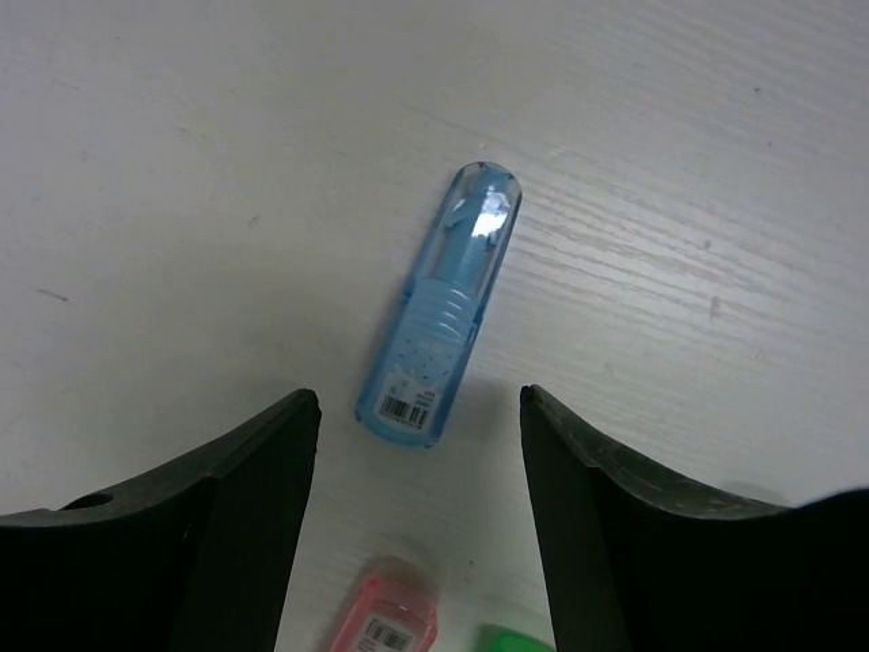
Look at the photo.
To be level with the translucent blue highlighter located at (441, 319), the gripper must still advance 19 mm.
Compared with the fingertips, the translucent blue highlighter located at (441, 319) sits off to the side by 7 mm right.
